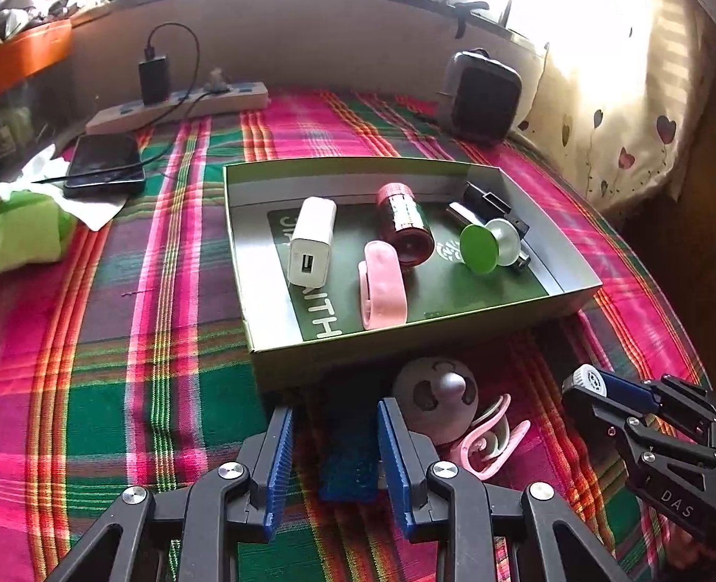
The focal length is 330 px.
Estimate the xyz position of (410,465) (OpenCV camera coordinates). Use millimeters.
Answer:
(15, 46, 77)

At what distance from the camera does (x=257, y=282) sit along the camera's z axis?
172mm

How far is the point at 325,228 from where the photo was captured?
0.161m

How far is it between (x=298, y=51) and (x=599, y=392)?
1.960ft

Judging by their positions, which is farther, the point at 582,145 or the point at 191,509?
the point at 582,145

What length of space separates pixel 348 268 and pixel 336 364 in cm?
7.5

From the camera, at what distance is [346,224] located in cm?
22.0

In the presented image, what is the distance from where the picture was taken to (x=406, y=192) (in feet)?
0.685

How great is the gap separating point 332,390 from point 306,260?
66mm

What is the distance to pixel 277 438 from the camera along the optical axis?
8.9cm

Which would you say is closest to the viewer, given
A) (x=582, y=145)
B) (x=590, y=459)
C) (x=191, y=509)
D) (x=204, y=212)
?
(x=191, y=509)

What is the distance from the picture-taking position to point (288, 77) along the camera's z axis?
0.467 metres

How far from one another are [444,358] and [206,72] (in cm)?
56.5

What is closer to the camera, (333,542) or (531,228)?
(333,542)

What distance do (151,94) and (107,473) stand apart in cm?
43.8

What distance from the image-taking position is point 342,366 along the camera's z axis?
13.4 centimetres

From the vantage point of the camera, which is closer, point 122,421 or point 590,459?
point 122,421

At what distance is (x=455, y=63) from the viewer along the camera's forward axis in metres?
0.351

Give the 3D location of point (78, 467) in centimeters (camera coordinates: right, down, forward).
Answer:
(-12.4, 7.6, 8.8)

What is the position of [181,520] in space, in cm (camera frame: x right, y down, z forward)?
(-4.2, 5.4, 5.5)

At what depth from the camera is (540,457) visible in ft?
0.442

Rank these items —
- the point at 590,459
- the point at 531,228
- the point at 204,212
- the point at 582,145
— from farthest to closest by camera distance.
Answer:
the point at 582,145 → the point at 531,228 → the point at 204,212 → the point at 590,459

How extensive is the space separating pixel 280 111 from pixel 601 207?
62.5 cm
